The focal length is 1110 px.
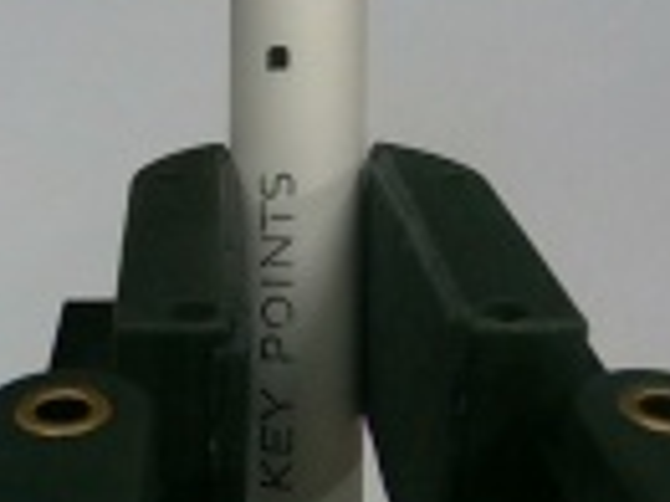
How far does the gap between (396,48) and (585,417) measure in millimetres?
345

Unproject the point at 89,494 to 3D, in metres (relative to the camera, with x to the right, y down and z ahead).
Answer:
(-0.015, 0.014, 0.064)

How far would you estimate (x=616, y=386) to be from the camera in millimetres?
78

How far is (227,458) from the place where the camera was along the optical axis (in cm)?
8.4

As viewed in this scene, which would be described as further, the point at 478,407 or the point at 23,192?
the point at 23,192

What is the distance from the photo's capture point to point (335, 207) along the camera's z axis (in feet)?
0.36

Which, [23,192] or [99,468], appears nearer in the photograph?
[99,468]

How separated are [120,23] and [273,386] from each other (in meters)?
0.31

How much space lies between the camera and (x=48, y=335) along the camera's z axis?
303 mm

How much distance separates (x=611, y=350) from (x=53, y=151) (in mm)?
181

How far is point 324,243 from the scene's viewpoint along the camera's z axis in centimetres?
11.0

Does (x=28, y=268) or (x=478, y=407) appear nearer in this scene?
(x=478, y=407)

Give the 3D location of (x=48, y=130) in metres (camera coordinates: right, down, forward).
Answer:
(-0.094, -0.039, 0.356)

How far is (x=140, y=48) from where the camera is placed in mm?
390

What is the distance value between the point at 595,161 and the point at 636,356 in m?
0.08

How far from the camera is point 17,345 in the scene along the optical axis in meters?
0.30

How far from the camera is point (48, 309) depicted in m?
0.31

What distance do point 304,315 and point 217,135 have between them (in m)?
0.26

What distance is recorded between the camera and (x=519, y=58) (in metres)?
0.41

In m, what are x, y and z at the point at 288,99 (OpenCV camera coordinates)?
(-0.005, -0.014, 0.103)

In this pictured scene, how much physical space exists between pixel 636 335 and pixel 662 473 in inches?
10.81
